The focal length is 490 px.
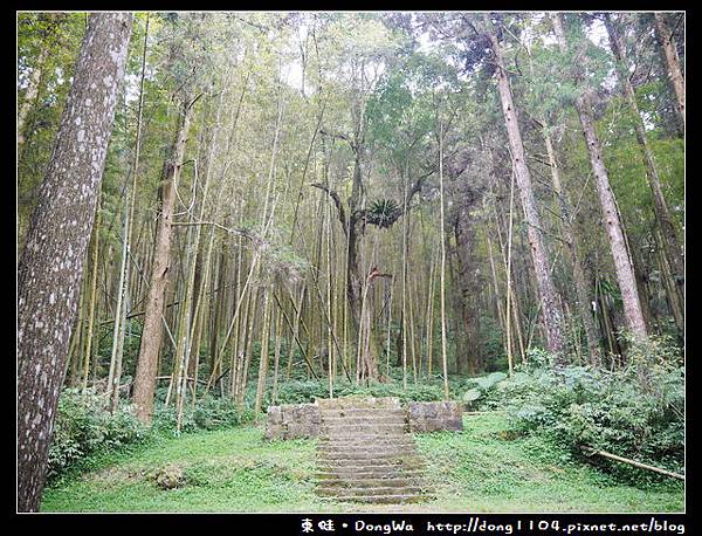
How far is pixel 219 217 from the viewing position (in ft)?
27.6

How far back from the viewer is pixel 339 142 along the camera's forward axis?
11.7 metres

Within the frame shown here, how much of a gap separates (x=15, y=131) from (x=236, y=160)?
490 centimetres

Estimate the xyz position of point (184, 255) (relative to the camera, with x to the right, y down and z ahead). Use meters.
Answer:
(-3.41, -0.25, 10.03)

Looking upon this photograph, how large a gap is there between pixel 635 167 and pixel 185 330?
9190 millimetres

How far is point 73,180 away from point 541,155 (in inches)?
398

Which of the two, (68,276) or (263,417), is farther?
(263,417)

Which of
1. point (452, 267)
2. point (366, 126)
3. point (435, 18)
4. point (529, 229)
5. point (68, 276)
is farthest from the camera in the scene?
point (452, 267)

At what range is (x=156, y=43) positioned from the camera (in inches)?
266

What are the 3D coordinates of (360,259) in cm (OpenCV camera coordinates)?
(23, -20, 1139)

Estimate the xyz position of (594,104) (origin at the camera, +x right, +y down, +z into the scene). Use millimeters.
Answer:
(5366, -3590, 10773)

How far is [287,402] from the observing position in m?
9.07

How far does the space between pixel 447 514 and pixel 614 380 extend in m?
3.25

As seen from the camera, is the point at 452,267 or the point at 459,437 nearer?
the point at 459,437

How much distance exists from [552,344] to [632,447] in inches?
84.3

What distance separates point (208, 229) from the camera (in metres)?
9.35

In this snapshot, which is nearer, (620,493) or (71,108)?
(71,108)

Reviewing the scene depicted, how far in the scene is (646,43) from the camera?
7.36m

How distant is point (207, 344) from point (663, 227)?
9.78 metres

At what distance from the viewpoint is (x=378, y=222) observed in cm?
1127

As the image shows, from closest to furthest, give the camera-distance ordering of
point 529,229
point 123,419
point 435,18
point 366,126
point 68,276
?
1. point 68,276
2. point 123,419
3. point 529,229
4. point 435,18
5. point 366,126

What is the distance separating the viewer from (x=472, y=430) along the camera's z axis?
6691 millimetres

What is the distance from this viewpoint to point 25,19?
5.51m
